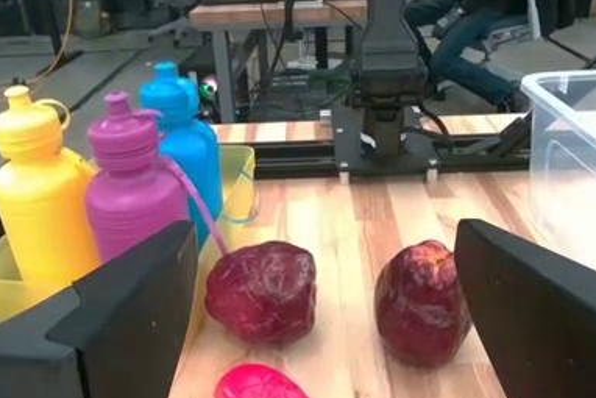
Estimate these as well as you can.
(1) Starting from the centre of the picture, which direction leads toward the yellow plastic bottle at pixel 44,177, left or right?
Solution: left
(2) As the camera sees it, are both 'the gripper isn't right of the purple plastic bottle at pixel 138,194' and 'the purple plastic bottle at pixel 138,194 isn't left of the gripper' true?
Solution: no
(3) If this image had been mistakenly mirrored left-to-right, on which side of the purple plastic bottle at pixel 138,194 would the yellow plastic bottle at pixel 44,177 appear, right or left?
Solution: right
